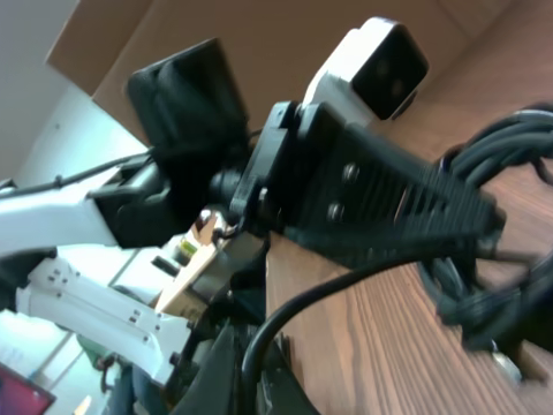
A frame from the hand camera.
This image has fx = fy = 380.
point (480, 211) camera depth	14.4 cm
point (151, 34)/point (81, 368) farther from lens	Point (81, 368)
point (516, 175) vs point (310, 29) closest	Point (516, 175)
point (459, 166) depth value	15.9 cm
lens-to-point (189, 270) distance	218.5 cm
